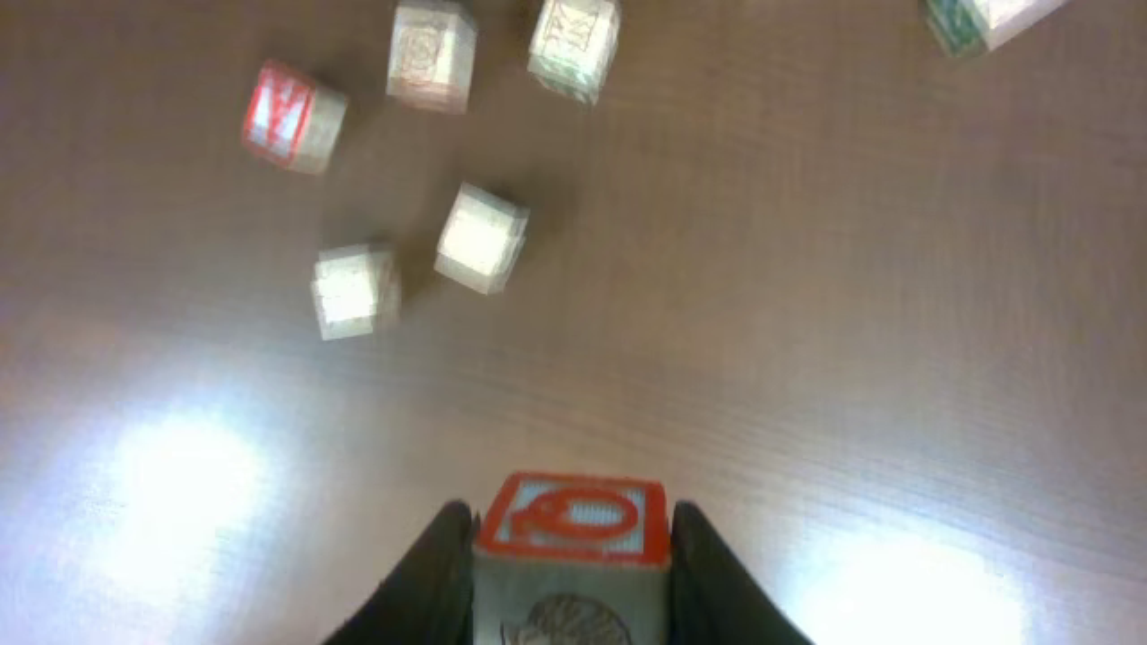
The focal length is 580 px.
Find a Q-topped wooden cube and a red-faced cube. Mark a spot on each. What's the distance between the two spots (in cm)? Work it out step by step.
Q-topped wooden cube: pixel (436, 33), depth ≈ 26.0 cm
Red-faced cube: pixel (570, 545), depth ≈ 7.9 cm
Difference in the image plane ≈ 17.0 cm
Depth difference = 26.0 − 7.9 = 18.1 cm
Total distance = √(difference in the image plane² + depth difference²) = √(17.0² + 18.1²) = 24.8 cm
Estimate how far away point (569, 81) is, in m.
0.266
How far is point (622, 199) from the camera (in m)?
0.290
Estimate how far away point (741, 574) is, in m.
0.069
